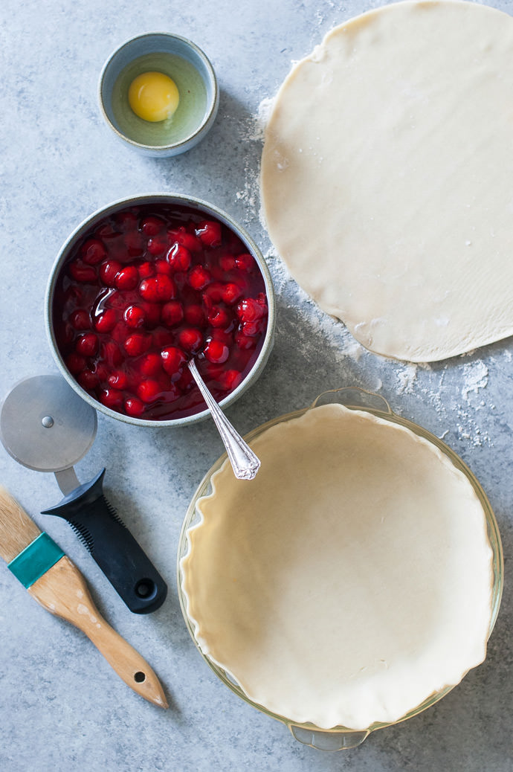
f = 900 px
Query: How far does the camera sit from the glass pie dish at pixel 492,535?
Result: I'd estimate 28.0 in.
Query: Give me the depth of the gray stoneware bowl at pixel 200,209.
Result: The gray stoneware bowl at pixel 200,209 sits about 26.3 in away.
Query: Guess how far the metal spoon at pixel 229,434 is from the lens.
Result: Roughly 25.5 in from the viewpoint.
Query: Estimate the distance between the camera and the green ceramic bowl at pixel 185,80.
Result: Around 28.4 in.
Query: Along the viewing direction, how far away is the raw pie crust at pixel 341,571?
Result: It's about 27.9 in away.
